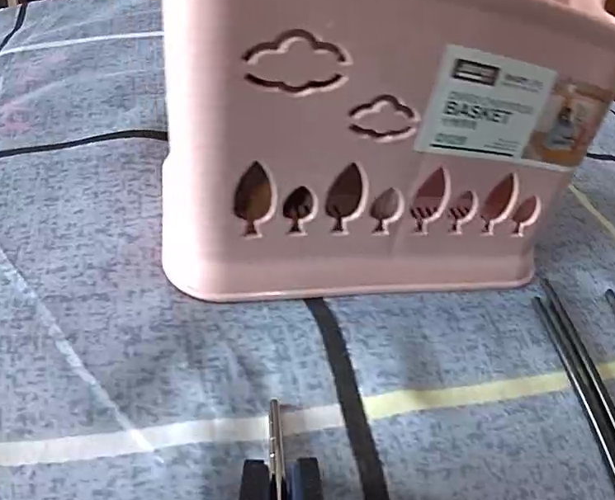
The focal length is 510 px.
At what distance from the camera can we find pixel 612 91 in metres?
0.140

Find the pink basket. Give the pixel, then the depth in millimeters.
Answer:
(366,124), 137 millimeters

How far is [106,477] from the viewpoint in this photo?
112mm

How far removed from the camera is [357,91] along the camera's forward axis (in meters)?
0.129

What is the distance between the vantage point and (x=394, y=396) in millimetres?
144

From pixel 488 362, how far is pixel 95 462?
0.125m

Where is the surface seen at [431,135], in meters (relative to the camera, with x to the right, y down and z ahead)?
(0.036, -0.034, 0.142)

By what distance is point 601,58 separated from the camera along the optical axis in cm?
13.0

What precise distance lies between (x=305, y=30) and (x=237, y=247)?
72 millimetres

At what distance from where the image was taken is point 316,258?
6.60 inches

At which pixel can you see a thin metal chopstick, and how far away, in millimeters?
[274, 436], 127 millimeters

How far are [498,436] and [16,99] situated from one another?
29.3 centimetres

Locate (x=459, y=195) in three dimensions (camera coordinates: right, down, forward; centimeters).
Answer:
(5.0, -1.9, 16.3)

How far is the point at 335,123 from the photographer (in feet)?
0.443

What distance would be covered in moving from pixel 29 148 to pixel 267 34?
0.161m

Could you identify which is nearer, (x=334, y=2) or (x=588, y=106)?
(x=334, y=2)

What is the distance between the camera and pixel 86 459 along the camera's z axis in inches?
4.50

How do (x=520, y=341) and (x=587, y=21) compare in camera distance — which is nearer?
(x=587, y=21)
